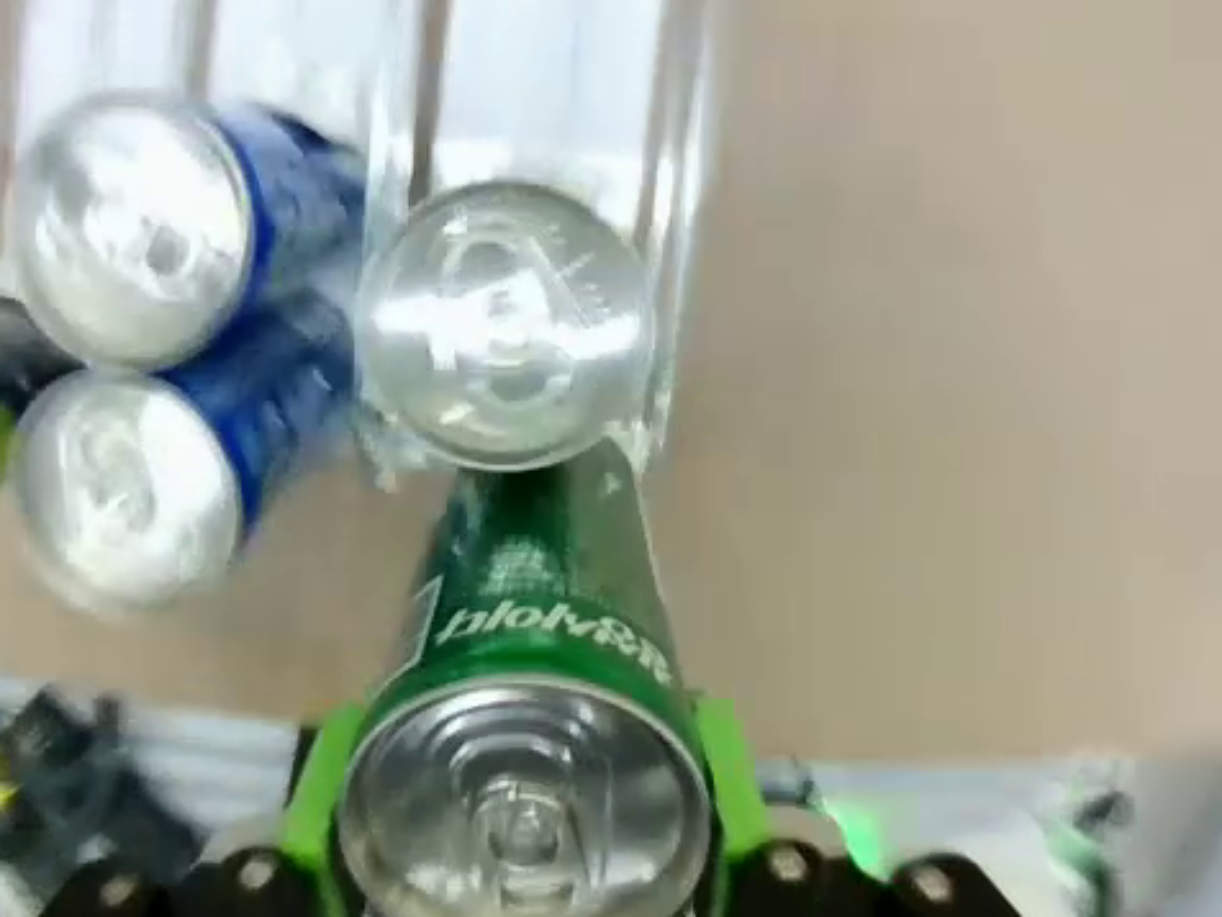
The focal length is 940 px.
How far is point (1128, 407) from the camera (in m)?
0.313
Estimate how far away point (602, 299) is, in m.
0.141
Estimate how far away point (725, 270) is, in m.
0.298
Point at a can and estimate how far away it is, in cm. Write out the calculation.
Pixel: (524, 802)
Endpoints: (354, 753), (681, 685)
Size in pixels = √((681 - 354)² + (753 - 685)²) = 334 px
Actual size ≈ 4.2 cm
Depth = focal length · actual size / size in pixels = 940 · 4.2 / 334 = 11.8 cm
